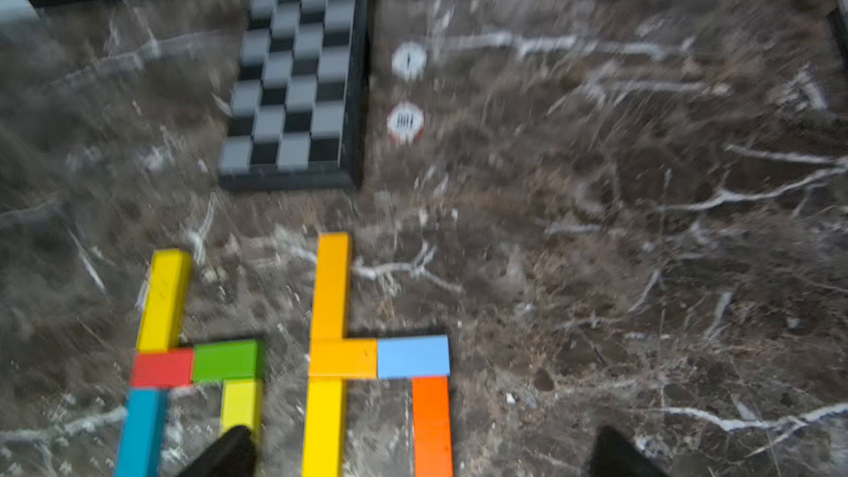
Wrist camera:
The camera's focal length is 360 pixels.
[request] do i go right to grab the red block @ (x=159, y=369)?
[reply] no
[request] Straight-line distance, gripper fingertips to the short blue block @ (x=408, y=356)?
[reply] 20.3 centimeters
[request] does the green block @ (x=227, y=360) fall within 20 centimeters of gripper tips
[reply] no
[request] How far away does the red block @ (x=159, y=369) sit from the point where this was shot?
[reply] 32.2 centimeters
[request] How should the jaws travel relative to themselves to get to the orange bar @ (x=433, y=440)?
[reply] right: 0.9 centimeters, down: 16.9 centimeters and forward: 11.8 centimeters
